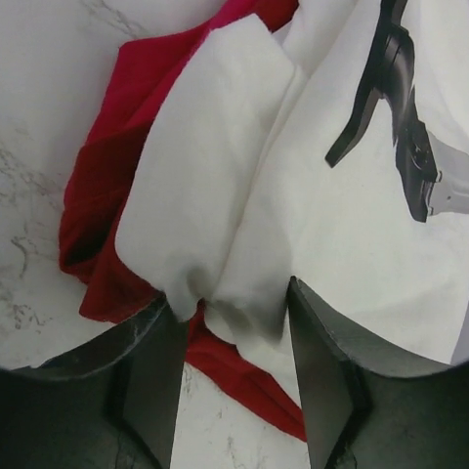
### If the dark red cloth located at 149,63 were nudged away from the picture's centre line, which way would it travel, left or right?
Left.

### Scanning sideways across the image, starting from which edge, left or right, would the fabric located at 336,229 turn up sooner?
Right.

